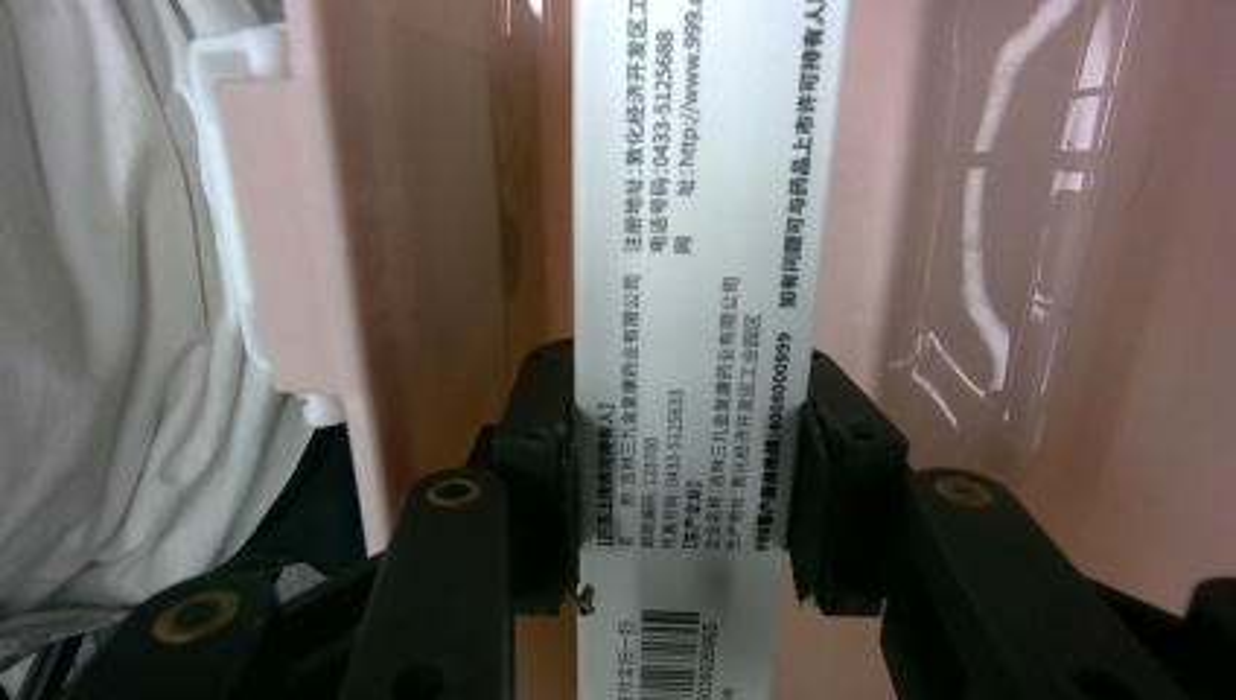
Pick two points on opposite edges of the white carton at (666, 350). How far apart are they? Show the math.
Physical size ~ 3.0 cm
Opposite edges: (575, 350), (811, 350)
Size in the image = 811 - 575 = 236 px
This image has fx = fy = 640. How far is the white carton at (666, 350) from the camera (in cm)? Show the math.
Depth = focal length * physical size / size in the image = 640 * 3.0 / 236 = 8.1 cm
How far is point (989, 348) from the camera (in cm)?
18.7
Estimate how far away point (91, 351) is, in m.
0.200
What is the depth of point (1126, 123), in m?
0.165
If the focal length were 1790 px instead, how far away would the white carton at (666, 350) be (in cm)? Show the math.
Depth = focal length * physical size / size in the image = 1790 * 3.0 / 236 = 22.8 cm
